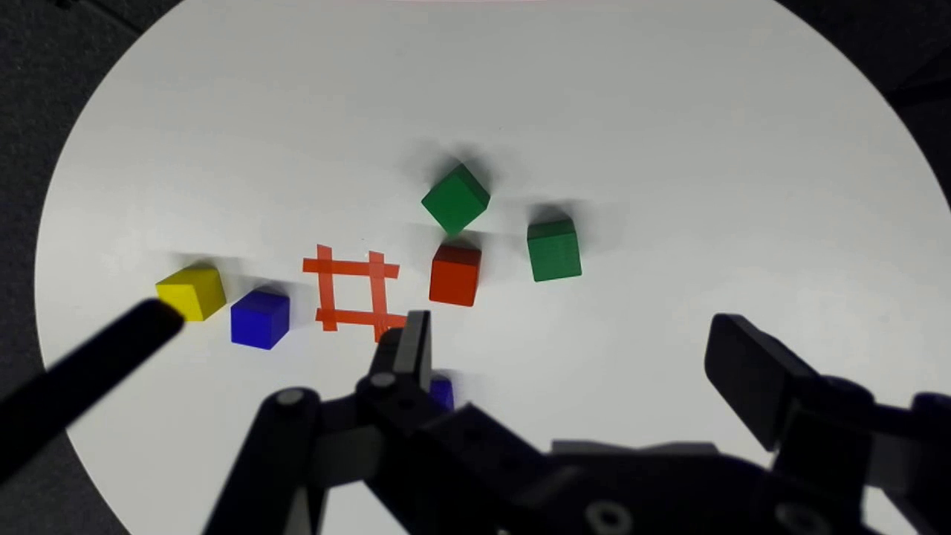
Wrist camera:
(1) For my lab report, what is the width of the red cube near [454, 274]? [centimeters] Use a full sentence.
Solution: The red cube near [454, 274] has a width of 5.0 cm.
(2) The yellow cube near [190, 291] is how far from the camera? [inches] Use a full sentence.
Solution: From the lens, the yellow cube near [190, 291] is about 23.3 in away.
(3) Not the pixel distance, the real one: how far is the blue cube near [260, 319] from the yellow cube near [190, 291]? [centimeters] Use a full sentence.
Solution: The vector from the blue cube near [260, 319] to the yellow cube near [190, 291] has a length of 8.7 cm.
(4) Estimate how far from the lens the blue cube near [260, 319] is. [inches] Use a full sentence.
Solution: From where the picture was taken, the blue cube near [260, 319] is about 23.4 in away.
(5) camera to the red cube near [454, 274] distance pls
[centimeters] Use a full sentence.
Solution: The red cube near [454, 274] appears at a camera distance of 54.0 cm.
